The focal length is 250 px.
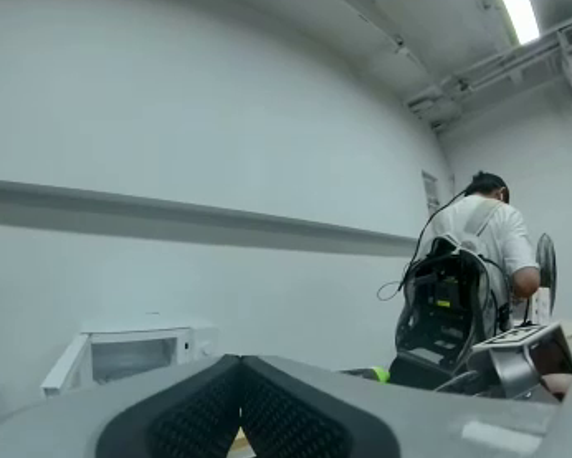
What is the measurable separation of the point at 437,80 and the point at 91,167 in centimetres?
322.7

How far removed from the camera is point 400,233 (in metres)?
2.054

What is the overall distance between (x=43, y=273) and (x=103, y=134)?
64.7 centimetres

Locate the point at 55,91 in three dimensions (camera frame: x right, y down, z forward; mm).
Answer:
(-958, -614, 716)

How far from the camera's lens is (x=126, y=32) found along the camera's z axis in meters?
0.946

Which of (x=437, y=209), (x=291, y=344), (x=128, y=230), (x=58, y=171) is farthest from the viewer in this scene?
(x=437, y=209)

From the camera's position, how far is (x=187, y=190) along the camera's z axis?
1.029 meters

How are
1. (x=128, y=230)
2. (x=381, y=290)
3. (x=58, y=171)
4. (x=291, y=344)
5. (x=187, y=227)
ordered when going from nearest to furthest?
(x=58, y=171), (x=128, y=230), (x=187, y=227), (x=291, y=344), (x=381, y=290)

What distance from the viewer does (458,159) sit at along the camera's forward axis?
3069 millimetres

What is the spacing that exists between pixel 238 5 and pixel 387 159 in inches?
67.88

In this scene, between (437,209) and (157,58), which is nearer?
(157,58)

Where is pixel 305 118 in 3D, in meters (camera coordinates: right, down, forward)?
(0.138, -0.727, 1.583)

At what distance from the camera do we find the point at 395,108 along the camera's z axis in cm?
254.0

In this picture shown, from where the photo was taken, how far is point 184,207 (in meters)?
1.082

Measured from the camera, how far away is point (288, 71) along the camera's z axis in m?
1.596

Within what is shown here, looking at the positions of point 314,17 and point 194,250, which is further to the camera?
point 314,17

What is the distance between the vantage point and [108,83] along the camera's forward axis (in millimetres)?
868

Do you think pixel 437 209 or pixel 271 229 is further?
pixel 437 209

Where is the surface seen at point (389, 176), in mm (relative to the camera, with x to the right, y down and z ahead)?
(892, -451, 2102)

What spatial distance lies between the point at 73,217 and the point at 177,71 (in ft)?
2.930

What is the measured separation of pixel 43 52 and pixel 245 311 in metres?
1.667

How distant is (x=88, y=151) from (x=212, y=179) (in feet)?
1.824

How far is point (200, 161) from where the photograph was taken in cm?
108.9
